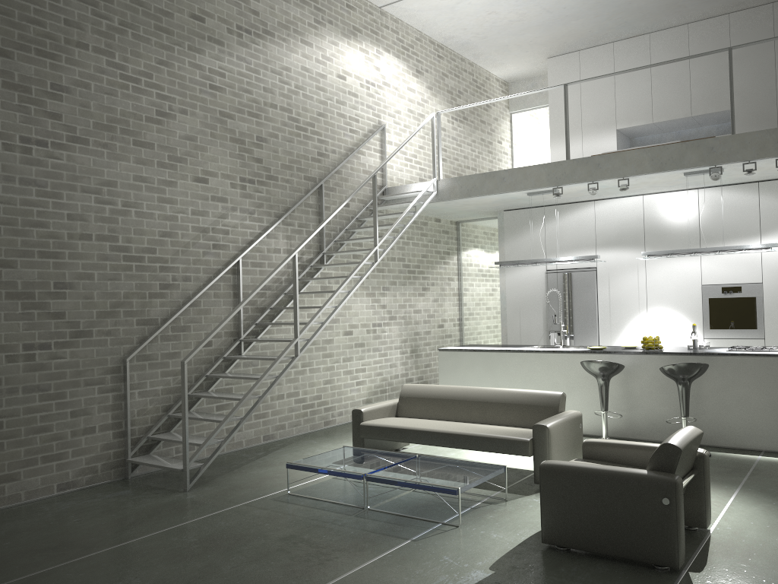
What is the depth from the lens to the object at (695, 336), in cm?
764.5
